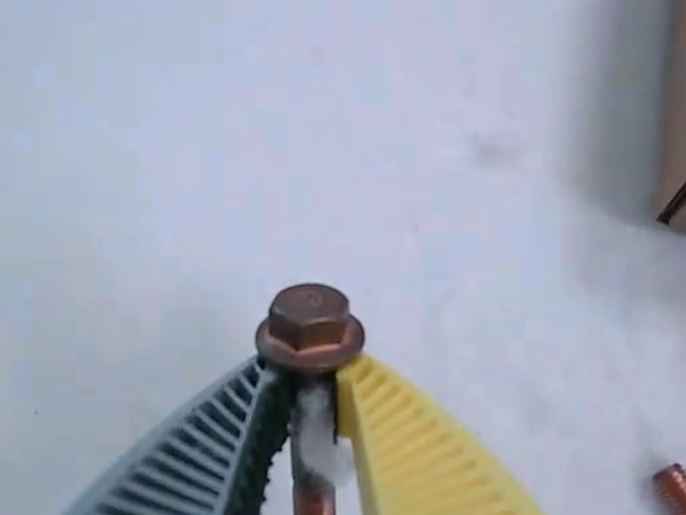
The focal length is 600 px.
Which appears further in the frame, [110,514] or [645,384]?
[645,384]

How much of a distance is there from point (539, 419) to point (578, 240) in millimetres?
63

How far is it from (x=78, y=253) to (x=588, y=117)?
0.650ft

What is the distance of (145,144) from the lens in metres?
0.24

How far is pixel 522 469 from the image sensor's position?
179mm

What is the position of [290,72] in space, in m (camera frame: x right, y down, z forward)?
(-0.022, -0.077, 0.249)

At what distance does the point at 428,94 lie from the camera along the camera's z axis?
237mm

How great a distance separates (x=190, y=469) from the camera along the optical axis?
0.307 ft

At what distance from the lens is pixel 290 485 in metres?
0.19

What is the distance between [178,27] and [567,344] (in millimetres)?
209

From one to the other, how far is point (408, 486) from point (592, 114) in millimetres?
179

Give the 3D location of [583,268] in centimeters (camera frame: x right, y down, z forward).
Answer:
(8.0, 0.4, 20.1)

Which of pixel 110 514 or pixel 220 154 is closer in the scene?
pixel 110 514

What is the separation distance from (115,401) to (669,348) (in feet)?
0.59

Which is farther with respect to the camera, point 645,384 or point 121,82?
point 121,82

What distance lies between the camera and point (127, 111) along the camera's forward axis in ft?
0.82

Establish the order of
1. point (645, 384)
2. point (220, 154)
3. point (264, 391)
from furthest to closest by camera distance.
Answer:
point (220, 154)
point (645, 384)
point (264, 391)

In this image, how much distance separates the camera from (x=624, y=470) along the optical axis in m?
0.18

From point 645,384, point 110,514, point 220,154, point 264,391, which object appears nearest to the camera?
point 110,514

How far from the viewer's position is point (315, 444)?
12.8 cm

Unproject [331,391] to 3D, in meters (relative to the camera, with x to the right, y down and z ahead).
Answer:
(-0.002, 0.028, 0.124)

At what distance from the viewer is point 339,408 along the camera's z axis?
0.404 ft

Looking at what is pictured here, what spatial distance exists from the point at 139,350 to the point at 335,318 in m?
0.11
